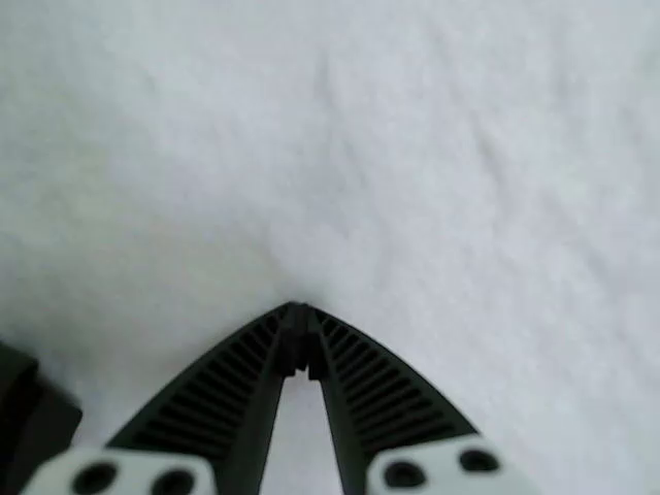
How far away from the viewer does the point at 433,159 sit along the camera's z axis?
4.43 inches

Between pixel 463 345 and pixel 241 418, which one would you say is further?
pixel 463 345

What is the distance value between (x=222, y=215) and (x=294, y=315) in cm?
3.1

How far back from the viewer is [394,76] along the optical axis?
0.108 meters

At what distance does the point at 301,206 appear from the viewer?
0.383 ft

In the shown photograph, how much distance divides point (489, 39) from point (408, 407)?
3.23 inches

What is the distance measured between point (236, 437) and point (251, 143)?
0.067 m

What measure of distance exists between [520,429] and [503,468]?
6.3 cm

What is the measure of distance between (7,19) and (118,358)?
89mm

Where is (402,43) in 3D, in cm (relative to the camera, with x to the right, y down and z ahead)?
(1.7, -4.7, 10.7)

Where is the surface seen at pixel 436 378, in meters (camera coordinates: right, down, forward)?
(0.029, 0.035, 0.127)

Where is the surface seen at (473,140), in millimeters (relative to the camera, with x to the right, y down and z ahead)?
(34, -26, 111)

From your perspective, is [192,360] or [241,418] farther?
[192,360]

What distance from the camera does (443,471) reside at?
0.236 feet

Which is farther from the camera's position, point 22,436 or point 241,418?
point 22,436

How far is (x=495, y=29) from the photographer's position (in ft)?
0.345

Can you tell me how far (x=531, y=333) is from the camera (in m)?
0.122

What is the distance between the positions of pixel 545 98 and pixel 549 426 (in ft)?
0.283

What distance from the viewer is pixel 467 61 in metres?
0.107

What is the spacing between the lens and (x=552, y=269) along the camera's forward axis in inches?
4.64

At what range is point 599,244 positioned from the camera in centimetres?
11.6
